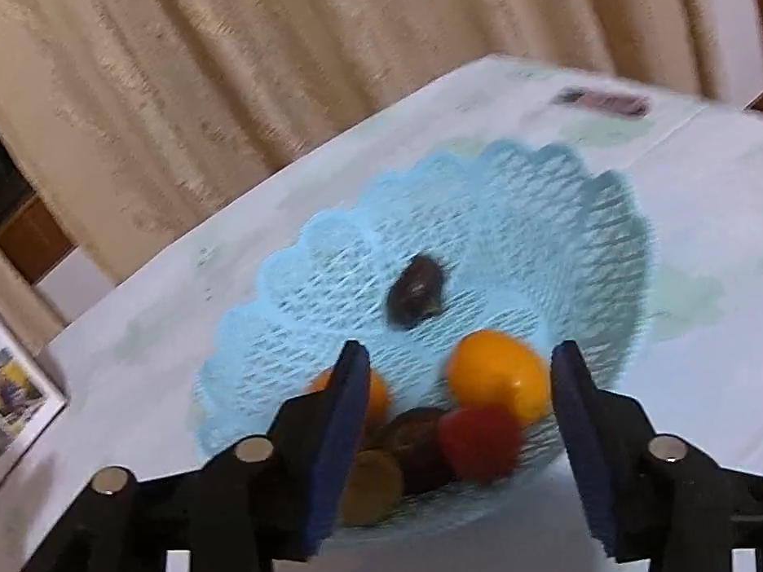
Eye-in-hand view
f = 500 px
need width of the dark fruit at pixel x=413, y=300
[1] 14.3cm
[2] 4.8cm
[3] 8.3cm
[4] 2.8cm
[4] 2.8cm
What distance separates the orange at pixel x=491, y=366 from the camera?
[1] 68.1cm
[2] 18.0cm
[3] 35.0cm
[2] 18.0cm
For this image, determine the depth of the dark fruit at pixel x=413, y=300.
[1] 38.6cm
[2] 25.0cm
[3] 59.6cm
[2] 25.0cm
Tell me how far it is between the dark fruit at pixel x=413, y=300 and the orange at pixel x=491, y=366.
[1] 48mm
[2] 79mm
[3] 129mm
[2] 79mm
